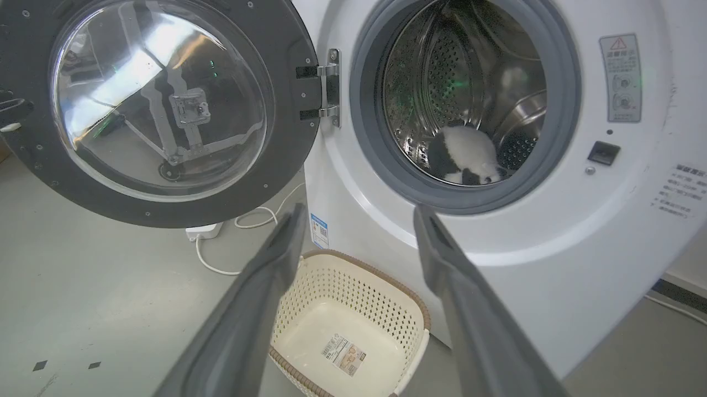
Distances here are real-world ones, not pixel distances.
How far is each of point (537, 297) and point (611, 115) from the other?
9.84 inches

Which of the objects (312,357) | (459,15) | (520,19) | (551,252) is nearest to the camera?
(520,19)

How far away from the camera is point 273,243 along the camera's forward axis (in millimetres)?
88

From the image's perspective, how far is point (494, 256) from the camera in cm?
40.8

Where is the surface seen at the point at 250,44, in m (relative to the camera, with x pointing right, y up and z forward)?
(-0.154, 0.232, 0.403)

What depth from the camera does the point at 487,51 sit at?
0.641m

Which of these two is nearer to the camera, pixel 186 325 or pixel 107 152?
pixel 107 152

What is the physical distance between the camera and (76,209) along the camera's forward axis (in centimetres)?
99.9

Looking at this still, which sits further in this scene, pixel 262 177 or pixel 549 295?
pixel 262 177

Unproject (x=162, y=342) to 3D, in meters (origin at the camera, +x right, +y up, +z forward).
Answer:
(-0.425, -0.326, 0.588)

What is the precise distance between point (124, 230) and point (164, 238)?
0.562 ft

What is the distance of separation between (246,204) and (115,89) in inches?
10.87

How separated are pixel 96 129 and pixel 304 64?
31.6 cm

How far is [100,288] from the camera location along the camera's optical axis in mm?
706

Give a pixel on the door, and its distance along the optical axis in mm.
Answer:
(165,104), 367 mm

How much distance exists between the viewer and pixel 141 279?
2.411ft

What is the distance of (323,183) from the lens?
0.638m

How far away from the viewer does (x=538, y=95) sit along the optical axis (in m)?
0.600
